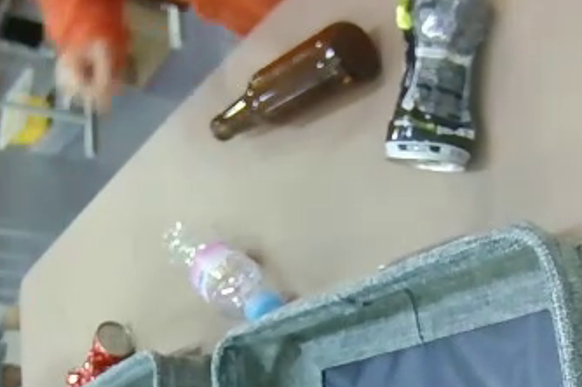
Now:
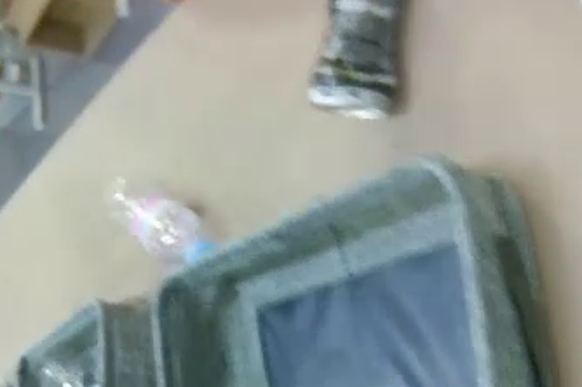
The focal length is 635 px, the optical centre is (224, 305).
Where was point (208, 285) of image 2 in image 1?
[270, 342]
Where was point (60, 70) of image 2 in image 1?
[112, 100]
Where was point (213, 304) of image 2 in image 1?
[274, 362]
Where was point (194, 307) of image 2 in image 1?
[255, 365]
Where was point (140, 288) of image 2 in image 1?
[195, 337]
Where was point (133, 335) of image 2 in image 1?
out of view
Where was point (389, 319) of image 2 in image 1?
out of view
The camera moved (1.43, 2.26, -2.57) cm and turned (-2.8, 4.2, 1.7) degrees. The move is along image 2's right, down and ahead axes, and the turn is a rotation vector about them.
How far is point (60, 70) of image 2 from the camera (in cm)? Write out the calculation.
Match in image 1: (112, 100)
Lens distortion: too large to triangulate
Depth ≈ 320.1 cm
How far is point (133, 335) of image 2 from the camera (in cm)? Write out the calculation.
Match in image 1: out of view, so can't triangulate
Depth ≈ 57.9 cm
